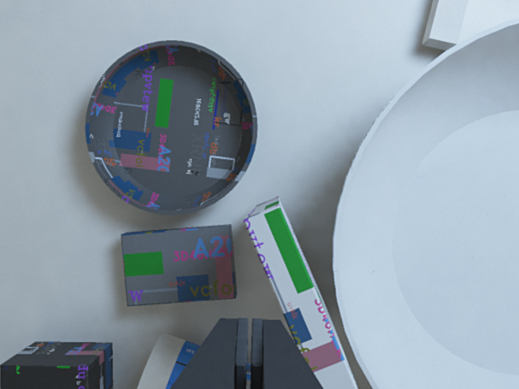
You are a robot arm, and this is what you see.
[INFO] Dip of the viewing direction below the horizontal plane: 87 deg
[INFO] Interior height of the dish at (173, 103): 0.018 m
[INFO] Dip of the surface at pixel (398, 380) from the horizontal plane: 55 deg
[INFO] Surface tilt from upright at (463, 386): 53 deg
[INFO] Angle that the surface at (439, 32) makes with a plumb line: 90 deg
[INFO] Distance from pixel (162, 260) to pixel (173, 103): 0.100 m
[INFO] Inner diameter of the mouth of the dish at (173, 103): 0.100 m
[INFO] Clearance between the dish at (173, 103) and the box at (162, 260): 0.010 m
